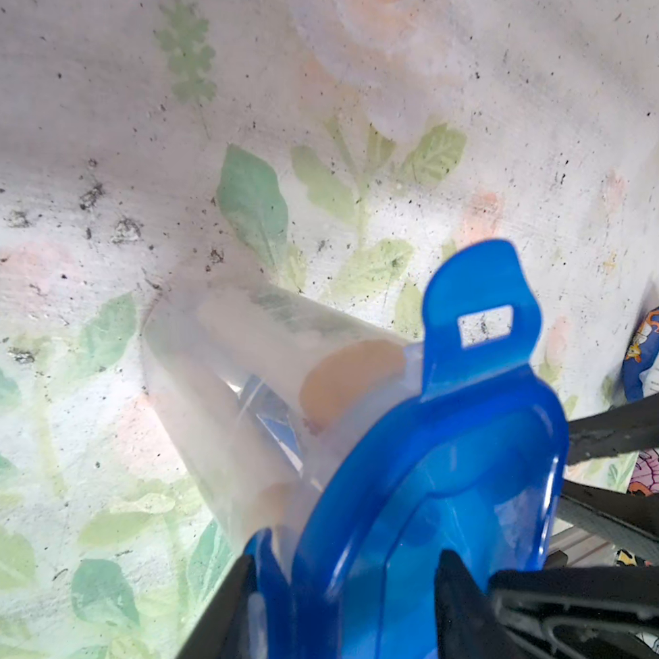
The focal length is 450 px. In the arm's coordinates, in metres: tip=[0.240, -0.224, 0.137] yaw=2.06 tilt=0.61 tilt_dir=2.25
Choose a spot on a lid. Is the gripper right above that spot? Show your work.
Lid: pixel (419, 492)
Where the gripper would land: (351, 582)
Offset right in the picture ~ 0.013 m
Offset up in the picture ~ 0.019 m
Picture right, in the arm's axes = (cos(yaw), sin(yaw)) = (cos(2.06), sin(2.06)) = (-0.470, 0.883)
Picture up, in the arm's axes = (-sin(yaw), cos(yaw)) = (-0.883, -0.470)
Move = offset right * picture right + offset up * picture up = 0.013 * (-0.470, 0.883) + 0.019 * (-0.883, -0.470) = (-0.023, 0.003) m
New position = tip + move = (0.240, -0.224) + (-0.023, 0.003) = (0.217, -0.221) m
Distance to move = sqrt((-0.023)**2 + 0.003**2) = 0.023 m
Lined up (within 0.02 m)? 0.023 >= 0.02, so no
